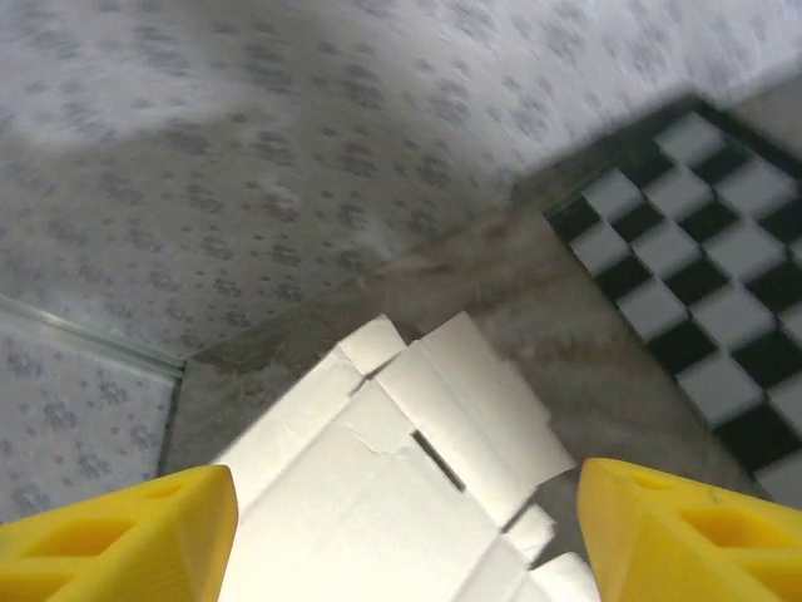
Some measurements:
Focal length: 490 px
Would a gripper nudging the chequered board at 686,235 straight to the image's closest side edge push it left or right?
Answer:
right
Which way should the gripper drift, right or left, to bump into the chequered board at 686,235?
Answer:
right
